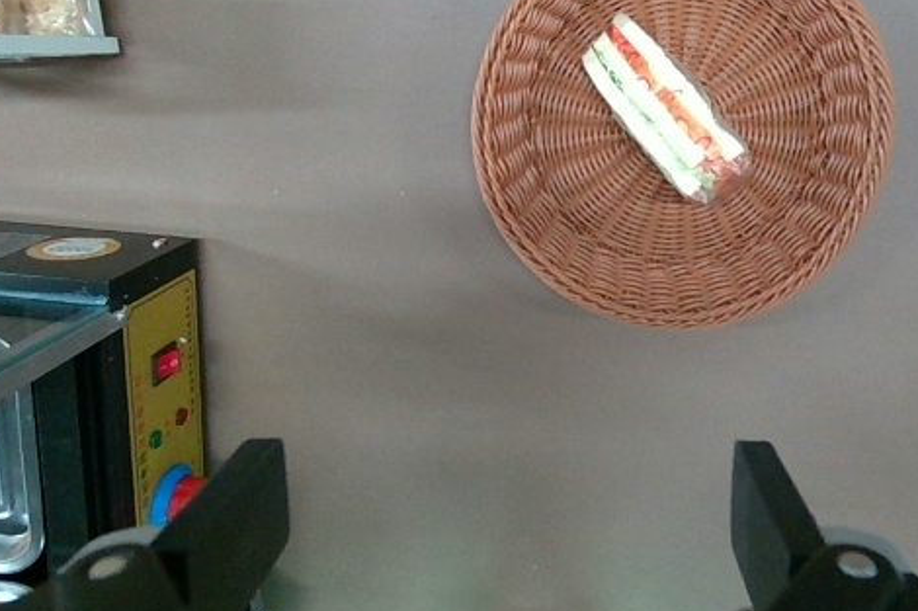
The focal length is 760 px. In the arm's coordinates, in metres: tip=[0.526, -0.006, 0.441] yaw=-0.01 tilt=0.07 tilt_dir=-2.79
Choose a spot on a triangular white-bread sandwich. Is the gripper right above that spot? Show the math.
Triangular white-bread sandwich: pixel (663, 106)
Where the gripper would land: (588, 171)
Error right in the image ≈ 0.051 m
Error up in the image ≈ 0.055 m
Image right, in the arm's axes = (cos(yaw), sin(yaw)) = (cos(-0.01), sin(-0.01)) = (1.000, -0.010)
Image up, in the arm's axes = (-sin(yaw), cos(yaw)) = (0.010, 1.000)
Move = error right × image right + error up × image up = 0.051 × (1.000, -0.010) + 0.055 × (0.010, 1.000) = (0.052, 0.054) m
Goal = tip + move = (0.526, -0.006) + (0.052, 0.054) = (0.578, 0.048) m
Length of the move = √(0.052² + 0.054²) = 0.075 m
Lined up (within 0.02 m)? 0.075 ≥ 0.02, so no
